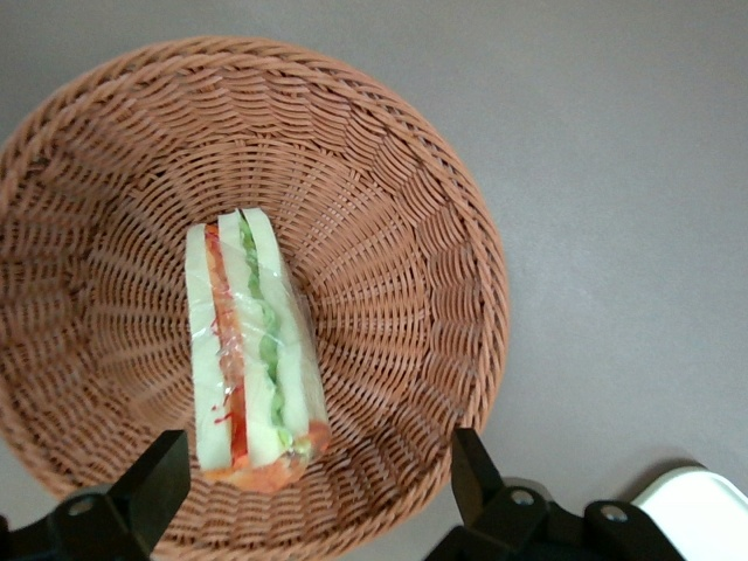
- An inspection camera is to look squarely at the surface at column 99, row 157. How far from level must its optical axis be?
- 28 deg
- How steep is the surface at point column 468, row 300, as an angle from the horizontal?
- 61 deg
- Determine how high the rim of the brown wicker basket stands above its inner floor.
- 4.3 centimeters
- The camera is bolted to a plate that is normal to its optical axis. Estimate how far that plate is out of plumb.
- 81 deg
